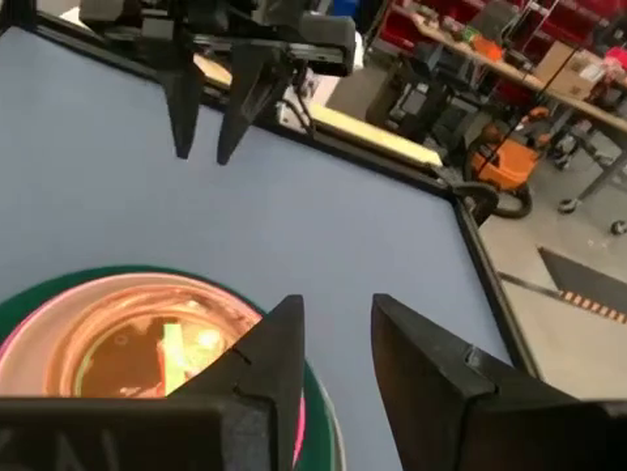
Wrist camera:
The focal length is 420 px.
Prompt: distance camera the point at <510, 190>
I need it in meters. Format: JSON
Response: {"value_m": 2.839}

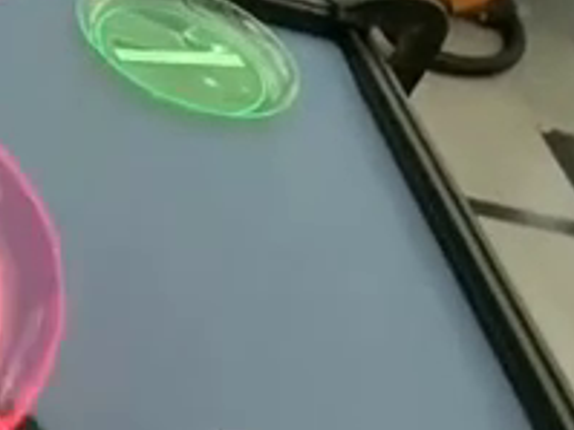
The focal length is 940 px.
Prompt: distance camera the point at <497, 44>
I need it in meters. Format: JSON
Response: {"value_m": 3.053}

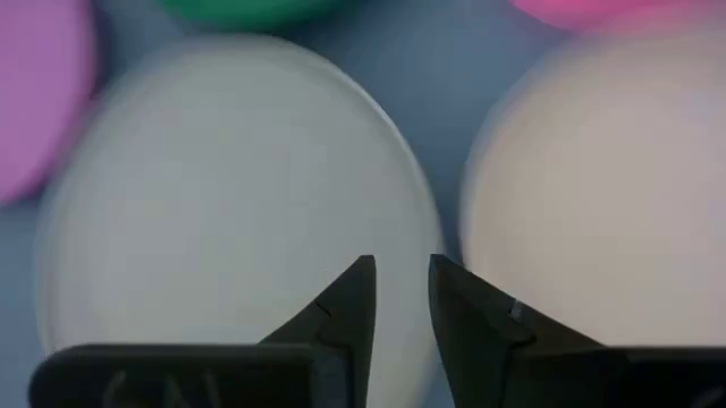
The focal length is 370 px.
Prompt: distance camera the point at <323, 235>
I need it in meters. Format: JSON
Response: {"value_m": 0.213}

